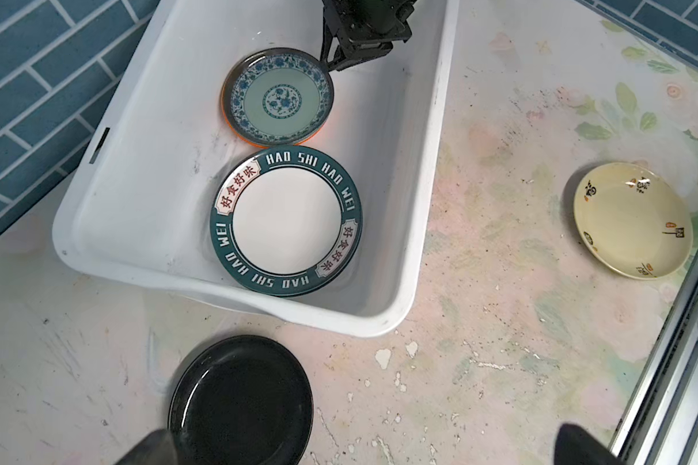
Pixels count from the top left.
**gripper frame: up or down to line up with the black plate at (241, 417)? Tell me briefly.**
You'd move down.

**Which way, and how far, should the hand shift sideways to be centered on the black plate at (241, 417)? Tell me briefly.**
It's 0.126 meters to the left.

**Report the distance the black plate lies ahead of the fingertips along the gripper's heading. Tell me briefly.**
0.223 meters forward.

